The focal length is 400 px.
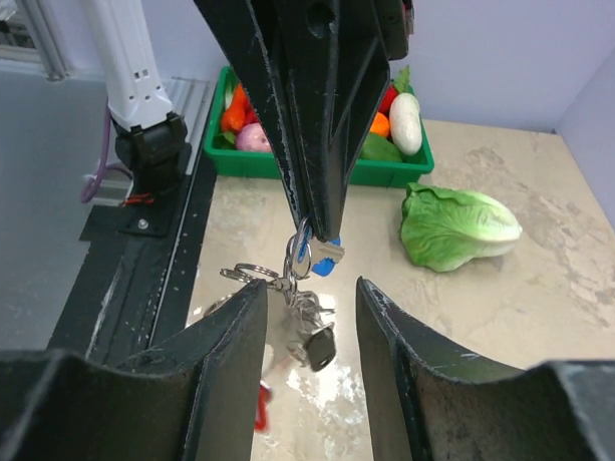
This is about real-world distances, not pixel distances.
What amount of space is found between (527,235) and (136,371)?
0.715 metres

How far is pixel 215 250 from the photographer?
1.888 feet

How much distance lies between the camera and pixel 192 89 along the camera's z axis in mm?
788

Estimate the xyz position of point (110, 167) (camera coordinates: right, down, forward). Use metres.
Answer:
(-0.312, -0.099, 0.629)

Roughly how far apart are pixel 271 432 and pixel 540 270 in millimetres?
478

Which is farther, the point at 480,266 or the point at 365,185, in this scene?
the point at 365,185

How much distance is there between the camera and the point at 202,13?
125 mm

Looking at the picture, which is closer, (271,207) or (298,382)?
(298,382)

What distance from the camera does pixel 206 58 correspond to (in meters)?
0.772

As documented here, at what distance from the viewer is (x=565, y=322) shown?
1.846 ft

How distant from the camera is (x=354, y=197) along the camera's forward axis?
0.666 metres

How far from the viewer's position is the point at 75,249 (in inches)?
21.36

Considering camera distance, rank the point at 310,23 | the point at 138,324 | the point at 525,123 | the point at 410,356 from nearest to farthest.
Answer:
1. the point at 410,356
2. the point at 310,23
3. the point at 138,324
4. the point at 525,123

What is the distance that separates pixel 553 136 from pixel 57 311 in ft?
3.145

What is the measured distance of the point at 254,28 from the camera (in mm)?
124

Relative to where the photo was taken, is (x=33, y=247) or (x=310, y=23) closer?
(x=310, y=23)

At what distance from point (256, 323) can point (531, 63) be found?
85.6cm

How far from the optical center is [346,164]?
0.168m

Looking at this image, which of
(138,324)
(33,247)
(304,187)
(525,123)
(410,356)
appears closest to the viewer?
(410,356)

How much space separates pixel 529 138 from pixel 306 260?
840 mm

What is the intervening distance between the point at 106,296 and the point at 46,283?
8.0 centimetres

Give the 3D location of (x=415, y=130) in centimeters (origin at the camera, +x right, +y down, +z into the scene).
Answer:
(18.4, -16.9, 66.8)

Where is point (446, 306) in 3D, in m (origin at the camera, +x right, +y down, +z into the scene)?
(0.199, 0.108, 0.558)
